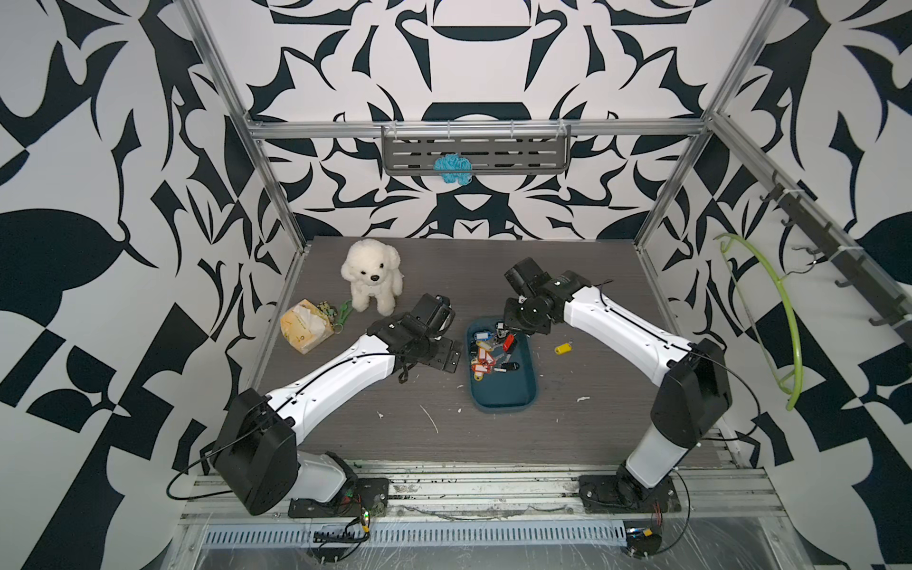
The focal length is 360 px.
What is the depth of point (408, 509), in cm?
73.9
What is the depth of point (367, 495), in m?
0.748
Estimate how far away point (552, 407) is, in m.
0.881
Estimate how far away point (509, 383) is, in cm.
90.2
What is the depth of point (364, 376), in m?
0.516
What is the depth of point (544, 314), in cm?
62.7
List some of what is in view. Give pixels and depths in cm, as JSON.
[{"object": "white cable duct", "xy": [563, 532], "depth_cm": 72.1}]
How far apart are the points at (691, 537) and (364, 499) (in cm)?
65.8
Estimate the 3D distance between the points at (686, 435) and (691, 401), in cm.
5.8
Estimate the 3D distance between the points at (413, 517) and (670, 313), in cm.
92.3
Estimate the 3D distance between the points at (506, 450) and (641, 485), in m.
0.279
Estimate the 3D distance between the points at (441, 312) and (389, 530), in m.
0.458
